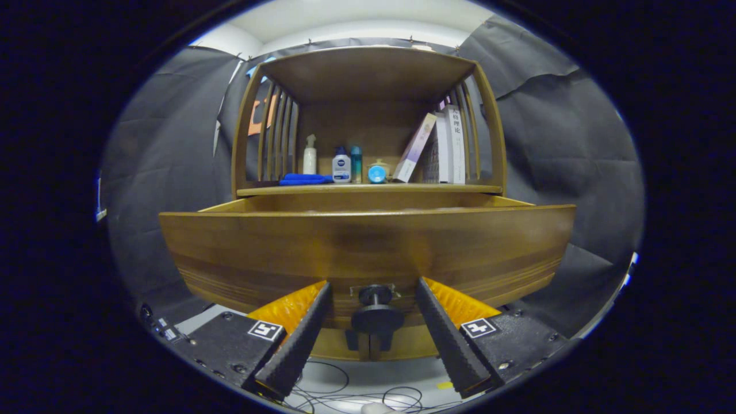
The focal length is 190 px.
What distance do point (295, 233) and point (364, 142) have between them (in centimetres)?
58.3

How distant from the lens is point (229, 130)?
2.664ft

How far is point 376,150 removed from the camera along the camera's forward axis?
24.94 inches

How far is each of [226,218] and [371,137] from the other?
23.74 inches

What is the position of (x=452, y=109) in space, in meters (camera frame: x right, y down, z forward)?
(0.229, -0.333, 0.424)

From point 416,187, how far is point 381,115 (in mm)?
476

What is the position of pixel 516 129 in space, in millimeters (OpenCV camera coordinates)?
(721, -465, 619)

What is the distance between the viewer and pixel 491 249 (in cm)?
14.0

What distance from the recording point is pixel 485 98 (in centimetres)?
28.6

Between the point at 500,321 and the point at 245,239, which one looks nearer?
the point at 500,321

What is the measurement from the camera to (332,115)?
602mm

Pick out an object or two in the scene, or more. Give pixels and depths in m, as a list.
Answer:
- countertop (368,188): 0.305 m
- white pump bottle (310,155): 0.582 m
- pale box (415,148): 0.458 m
- slim teal bottle (356,164): 0.617 m
- drawer knob (376,315): 0.106 m
- folded blue cloth (305,179): 0.496 m

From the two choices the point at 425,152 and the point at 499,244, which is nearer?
the point at 499,244

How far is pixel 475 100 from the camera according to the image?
72.4 cm

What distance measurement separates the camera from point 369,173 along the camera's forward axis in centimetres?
33.2

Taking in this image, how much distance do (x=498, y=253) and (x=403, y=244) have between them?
0.100 meters

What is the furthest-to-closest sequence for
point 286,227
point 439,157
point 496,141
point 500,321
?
1. point 439,157
2. point 496,141
3. point 286,227
4. point 500,321

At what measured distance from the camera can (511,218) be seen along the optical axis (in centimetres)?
13.3
